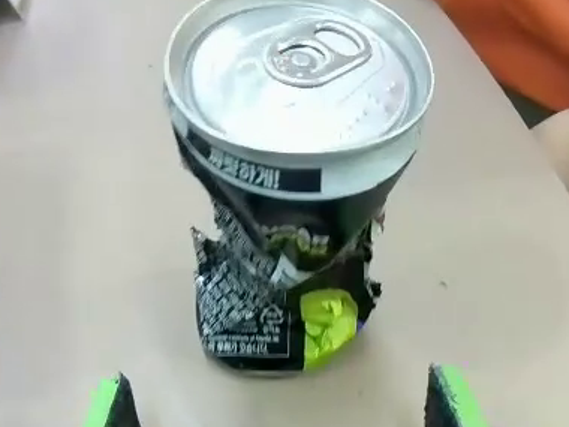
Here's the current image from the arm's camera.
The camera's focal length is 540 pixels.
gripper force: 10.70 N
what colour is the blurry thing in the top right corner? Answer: orange
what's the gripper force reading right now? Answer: The gripper force reads 10.70 N.
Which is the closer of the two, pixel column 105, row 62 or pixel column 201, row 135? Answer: Pixel column 201, row 135.
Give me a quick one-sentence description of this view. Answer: A crushed, torn drink can with its silver top still intact stands on a plain light surface, with green-marked gripper tips at the bottom edge and something orange in the top right corner.
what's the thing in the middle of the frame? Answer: a crushed drink can
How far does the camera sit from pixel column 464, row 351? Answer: 0.203 m.
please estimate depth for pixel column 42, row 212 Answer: 0.228 m.
